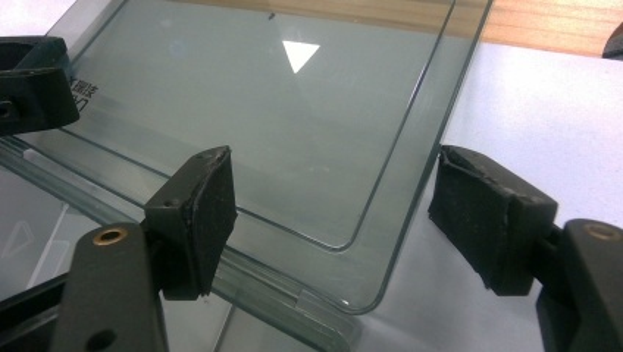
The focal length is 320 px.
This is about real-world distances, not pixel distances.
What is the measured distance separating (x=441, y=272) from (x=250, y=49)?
121 millimetres

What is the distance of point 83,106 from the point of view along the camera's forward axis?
0.564 feet

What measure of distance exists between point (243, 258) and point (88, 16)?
0.19 m

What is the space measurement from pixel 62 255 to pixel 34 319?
116 millimetres

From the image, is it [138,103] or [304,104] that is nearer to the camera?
[304,104]

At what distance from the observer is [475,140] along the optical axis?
10.7cm

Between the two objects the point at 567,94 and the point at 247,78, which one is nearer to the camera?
the point at 567,94

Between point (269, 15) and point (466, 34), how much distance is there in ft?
0.28

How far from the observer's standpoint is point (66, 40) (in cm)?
19.7

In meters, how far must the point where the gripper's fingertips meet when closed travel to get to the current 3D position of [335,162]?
0.01

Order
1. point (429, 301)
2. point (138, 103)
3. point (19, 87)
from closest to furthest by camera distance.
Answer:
1. point (429, 301)
2. point (19, 87)
3. point (138, 103)

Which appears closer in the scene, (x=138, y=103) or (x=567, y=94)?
(x=567, y=94)

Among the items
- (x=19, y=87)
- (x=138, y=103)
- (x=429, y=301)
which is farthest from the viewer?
(x=138, y=103)

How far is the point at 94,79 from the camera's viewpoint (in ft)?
0.58

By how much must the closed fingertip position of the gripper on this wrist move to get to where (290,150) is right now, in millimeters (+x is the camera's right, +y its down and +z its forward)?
(-17, -17, 15)

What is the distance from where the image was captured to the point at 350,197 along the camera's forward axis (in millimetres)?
115

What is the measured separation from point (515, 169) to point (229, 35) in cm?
13.2

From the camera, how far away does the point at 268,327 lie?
11.5 centimetres

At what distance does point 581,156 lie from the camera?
96 mm

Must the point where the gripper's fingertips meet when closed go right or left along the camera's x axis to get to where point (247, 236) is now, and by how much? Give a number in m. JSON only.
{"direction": "left", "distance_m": 0.033}

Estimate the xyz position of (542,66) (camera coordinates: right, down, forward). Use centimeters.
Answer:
(7.7, -3.6, 10.5)

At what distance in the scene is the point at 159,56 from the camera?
6.49 inches

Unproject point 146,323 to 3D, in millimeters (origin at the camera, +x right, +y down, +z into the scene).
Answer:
(-25, 22, 48)

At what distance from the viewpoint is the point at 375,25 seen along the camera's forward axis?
5.04 inches

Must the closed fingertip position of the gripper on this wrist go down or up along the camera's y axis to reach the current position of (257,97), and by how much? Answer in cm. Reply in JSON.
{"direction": "up", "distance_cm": 4.1}

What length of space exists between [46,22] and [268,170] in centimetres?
20.3

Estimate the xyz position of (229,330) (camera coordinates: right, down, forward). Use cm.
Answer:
(-3.0, 5.8, 11.9)
